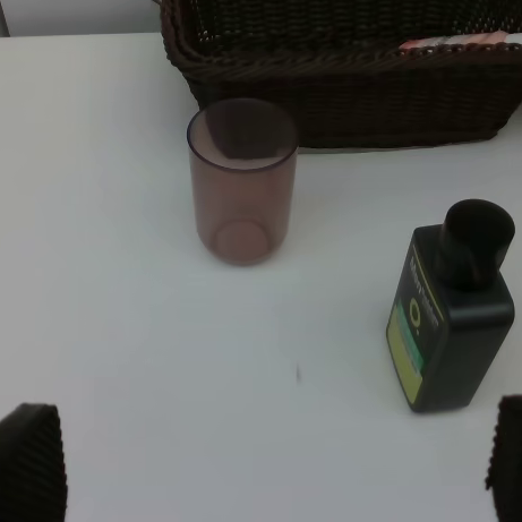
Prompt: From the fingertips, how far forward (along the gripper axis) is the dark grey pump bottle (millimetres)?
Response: approximately 192 millimetres

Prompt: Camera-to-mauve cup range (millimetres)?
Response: approximately 404 millimetres

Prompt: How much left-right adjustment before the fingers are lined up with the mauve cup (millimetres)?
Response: left by 11 millimetres

